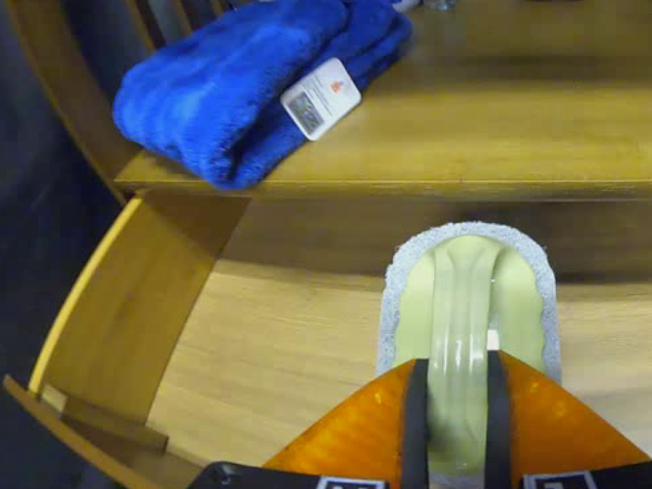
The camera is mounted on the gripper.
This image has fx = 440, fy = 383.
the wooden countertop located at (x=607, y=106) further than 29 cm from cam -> nope
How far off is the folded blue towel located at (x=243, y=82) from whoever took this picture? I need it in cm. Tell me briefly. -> I'd say 20.6 cm.
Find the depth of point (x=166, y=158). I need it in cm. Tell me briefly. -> I'd estimate 29.6 cm.
